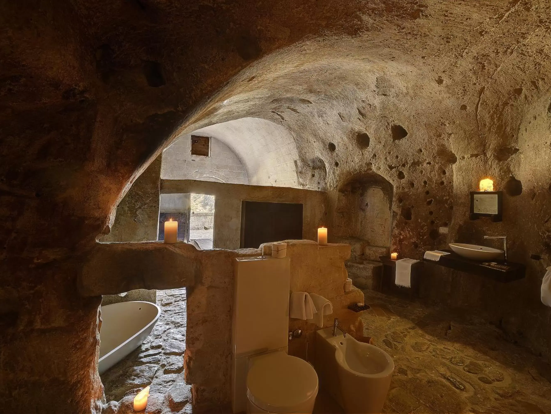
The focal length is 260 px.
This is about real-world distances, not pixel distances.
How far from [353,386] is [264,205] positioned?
4814 millimetres

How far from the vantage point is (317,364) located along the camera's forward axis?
3212mm

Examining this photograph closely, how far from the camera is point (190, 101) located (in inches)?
96.6

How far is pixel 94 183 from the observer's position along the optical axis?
2.40 meters

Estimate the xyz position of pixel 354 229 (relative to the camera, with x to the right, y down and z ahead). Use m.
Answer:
(2.39, 0.66, 7.55)

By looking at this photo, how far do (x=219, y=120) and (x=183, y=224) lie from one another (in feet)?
20.8

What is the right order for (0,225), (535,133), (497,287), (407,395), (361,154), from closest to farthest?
(0,225) → (407,395) → (535,133) → (497,287) → (361,154)

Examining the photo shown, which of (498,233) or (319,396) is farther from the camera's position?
(498,233)

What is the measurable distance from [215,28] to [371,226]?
629cm

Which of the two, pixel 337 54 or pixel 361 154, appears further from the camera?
pixel 361 154

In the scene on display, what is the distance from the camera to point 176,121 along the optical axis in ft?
8.16

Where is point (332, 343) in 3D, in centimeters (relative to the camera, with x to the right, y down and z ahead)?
(68, 160, 298)

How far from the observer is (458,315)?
4.93m

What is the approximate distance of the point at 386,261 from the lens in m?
6.08

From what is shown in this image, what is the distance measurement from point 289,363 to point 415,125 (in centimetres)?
502

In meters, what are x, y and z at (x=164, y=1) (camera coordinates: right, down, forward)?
(-0.87, -1.63, 2.08)

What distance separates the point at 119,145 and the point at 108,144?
8cm

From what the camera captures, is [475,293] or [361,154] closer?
[475,293]

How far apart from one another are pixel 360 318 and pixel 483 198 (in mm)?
3256

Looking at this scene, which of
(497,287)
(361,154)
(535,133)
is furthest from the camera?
(361,154)

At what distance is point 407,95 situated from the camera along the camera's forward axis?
4627 millimetres

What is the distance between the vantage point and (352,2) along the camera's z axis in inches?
93.7

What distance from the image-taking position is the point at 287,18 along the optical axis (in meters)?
2.44
